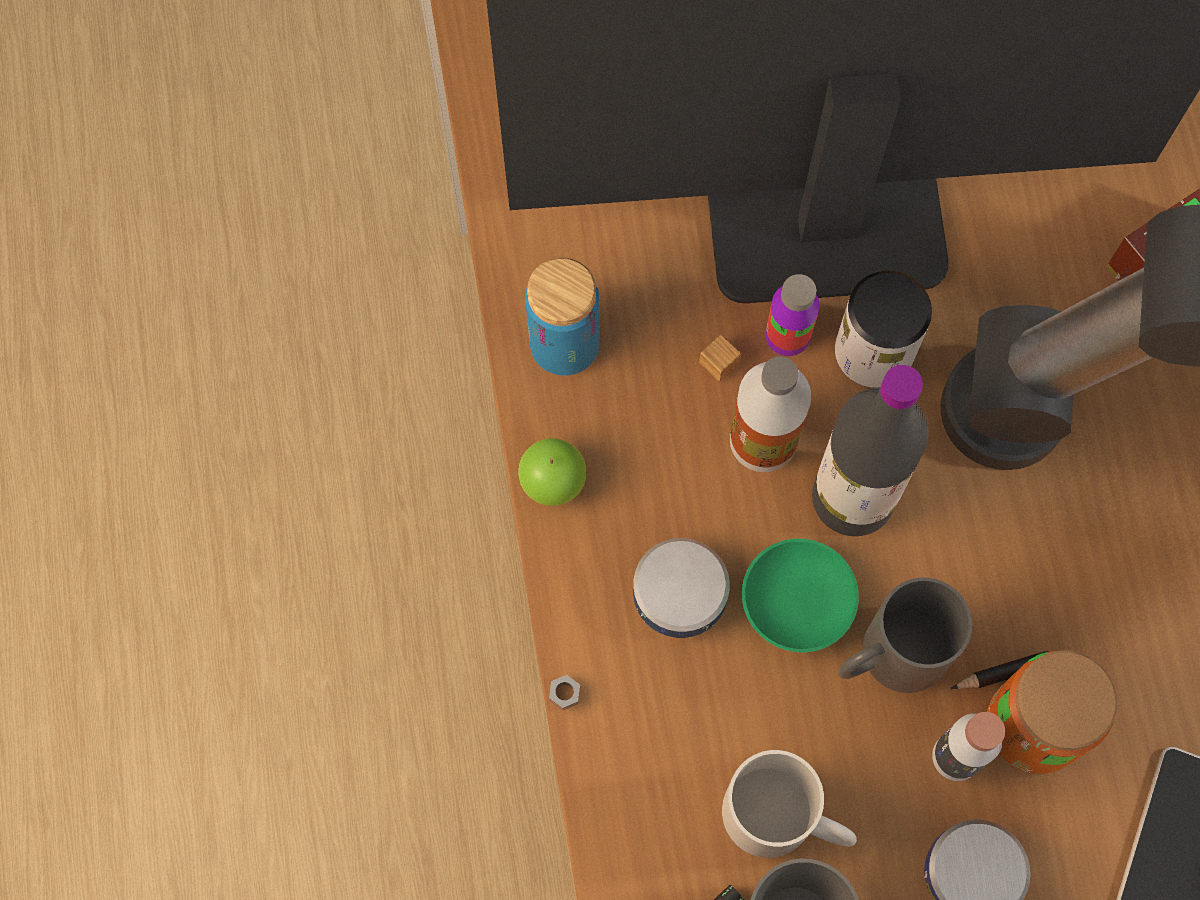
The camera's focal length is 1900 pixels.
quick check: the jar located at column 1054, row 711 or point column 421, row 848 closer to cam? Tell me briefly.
That's the jar located at column 1054, row 711.
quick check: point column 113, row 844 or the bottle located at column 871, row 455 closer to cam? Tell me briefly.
That's the bottle located at column 871, row 455.
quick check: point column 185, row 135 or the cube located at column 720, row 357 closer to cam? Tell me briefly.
That's the cube located at column 720, row 357.
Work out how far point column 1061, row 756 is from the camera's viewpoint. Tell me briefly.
Somewhere near 1.55 metres.
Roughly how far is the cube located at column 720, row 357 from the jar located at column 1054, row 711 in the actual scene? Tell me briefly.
Looks like 0.44 metres.
